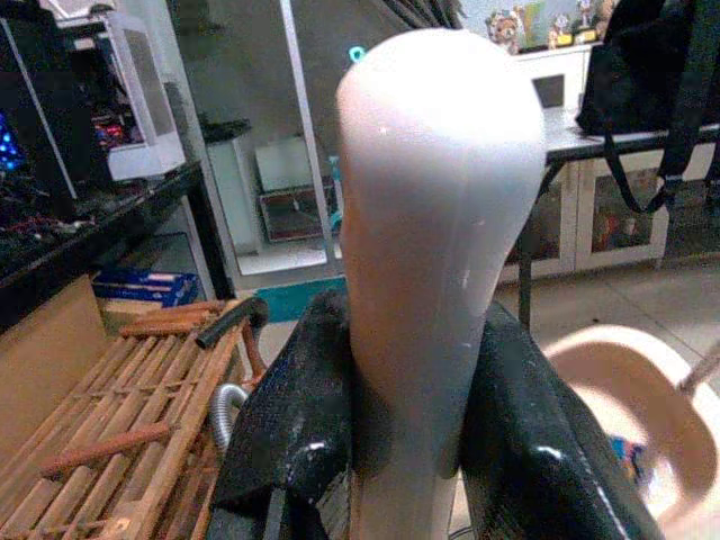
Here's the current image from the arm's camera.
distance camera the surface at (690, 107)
Maybe 0.721 metres.
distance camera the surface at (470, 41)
Maybe 0.064 metres.
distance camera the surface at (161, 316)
Maybe 0.914 metres.
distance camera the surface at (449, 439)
Maybe 0.072 metres.
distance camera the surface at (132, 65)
Maybe 1.136 metres.
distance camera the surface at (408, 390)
Maybe 0.064 metres.
